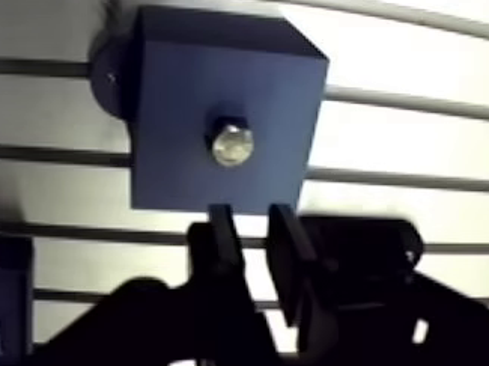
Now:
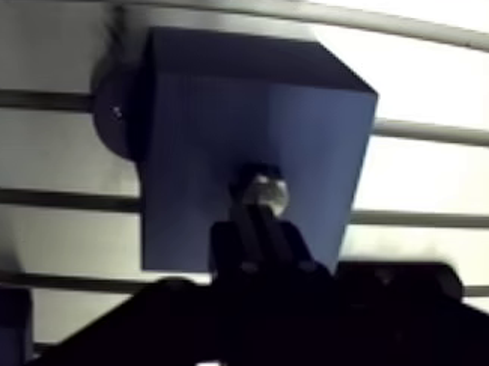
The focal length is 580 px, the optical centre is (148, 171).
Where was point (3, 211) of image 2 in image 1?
[7, 166]
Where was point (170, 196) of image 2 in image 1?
[155, 146]
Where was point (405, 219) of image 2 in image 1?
[367, 178]
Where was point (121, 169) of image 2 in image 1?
[114, 128]
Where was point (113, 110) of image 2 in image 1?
[108, 77]
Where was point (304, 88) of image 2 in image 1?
[267, 56]
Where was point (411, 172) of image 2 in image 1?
[371, 135]
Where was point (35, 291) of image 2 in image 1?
[36, 240]
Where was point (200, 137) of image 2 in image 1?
[180, 97]
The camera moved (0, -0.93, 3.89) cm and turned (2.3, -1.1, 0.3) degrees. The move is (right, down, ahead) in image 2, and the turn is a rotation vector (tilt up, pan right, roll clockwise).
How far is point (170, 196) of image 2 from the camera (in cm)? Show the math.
Same point in image 1: (155, 146)
Lens distortion: small
With the camera's turn undone = (155, 146) rotated by (-2.3, 1.1, -0.3) degrees = (166, 169)
Disparity in y = 169 − 196 = -27 px
Pixels from centre = 169 − 171 = -2 px
Depth = (focal length × move down − pixels from centre × move ahead) / disparity = (580 × (-0.93) − (-2) × 3.89) / (-27) = (-539.4 − (-7.78)) / (-27) = -531.62 / (-27) = 19.7 cm
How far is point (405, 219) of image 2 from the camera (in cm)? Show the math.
Same point in image 1: (367, 178)
Lens distortion: too large to triangulate
Depth by eye ≈ 29.1 cm
